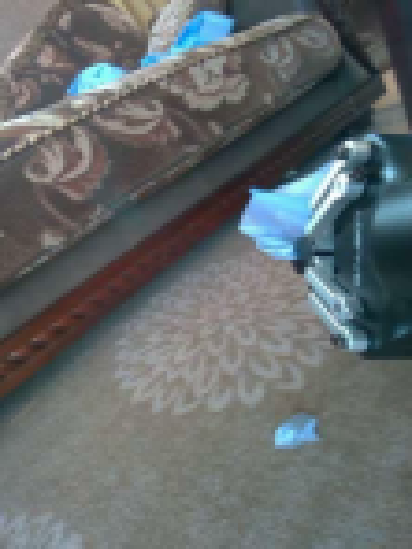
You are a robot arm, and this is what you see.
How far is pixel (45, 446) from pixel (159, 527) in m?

0.241

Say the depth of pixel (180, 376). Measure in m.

0.523

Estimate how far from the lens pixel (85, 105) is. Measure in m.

0.549

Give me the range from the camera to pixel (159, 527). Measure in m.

0.347

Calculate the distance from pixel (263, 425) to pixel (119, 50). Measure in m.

1.515

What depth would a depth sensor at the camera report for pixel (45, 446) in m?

0.510

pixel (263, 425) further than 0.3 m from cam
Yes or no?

Yes.

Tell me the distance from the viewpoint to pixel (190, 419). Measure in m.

0.445

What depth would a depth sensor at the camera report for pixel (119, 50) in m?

1.241

